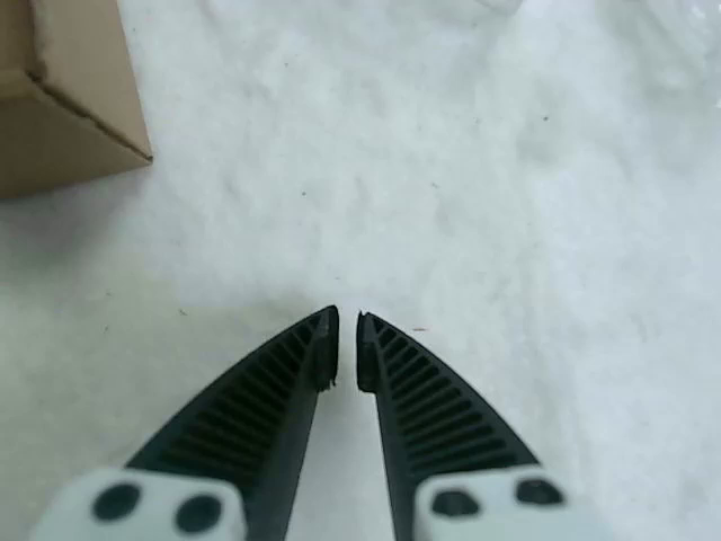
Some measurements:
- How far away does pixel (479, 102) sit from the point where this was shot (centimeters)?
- 16 cm.
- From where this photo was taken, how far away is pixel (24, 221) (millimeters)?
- 150 mm.
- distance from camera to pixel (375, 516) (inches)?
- 6 in.
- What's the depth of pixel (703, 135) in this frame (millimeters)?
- 157 mm.
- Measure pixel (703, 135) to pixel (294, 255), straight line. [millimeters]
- 131 mm.
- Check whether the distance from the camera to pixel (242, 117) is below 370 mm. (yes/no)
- Yes.
